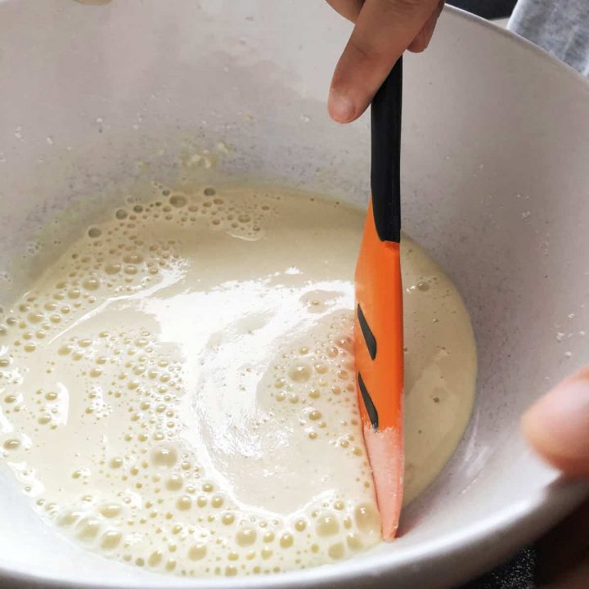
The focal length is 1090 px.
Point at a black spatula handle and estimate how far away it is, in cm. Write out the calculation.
Location: (387, 155)
Edge pixels: (385, 240), (400, 57)
Apparent span = sqrt((400 - 385)**2 + (240 - 57)**2) = 184 px
Actual span ~ 6.5 cm
Distance from the camera = focal length * actual span / apparent span = 1090 * 6.5 / 184 = 38.5 cm
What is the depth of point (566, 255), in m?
0.387
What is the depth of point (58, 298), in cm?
45.0
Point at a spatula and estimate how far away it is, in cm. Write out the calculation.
Location: (384, 307)
Edge pixels: (384, 536), (400, 61)
Apparent span = sqrt((400 - 384)**2 + (536 - 61)**2) = 475 px
Actual span ~ 17.0 cm
Distance from the camera = focal length * actual span / apparent span = 1090 * 17.0 / 475 = 39.0 cm
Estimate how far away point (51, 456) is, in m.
0.396
